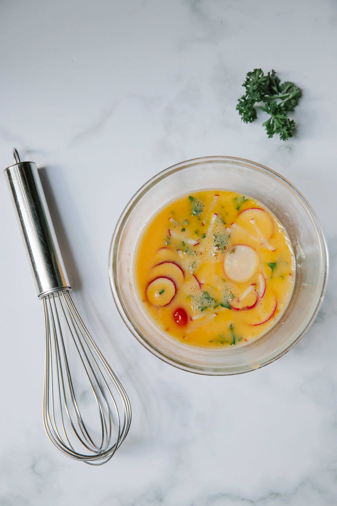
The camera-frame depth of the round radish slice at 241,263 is 37.9 centimeters.
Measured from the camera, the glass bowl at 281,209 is 38.7 centimeters away.
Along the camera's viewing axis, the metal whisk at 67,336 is 40.8 centimeters out.
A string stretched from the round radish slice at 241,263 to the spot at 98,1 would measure 24.7 centimeters.
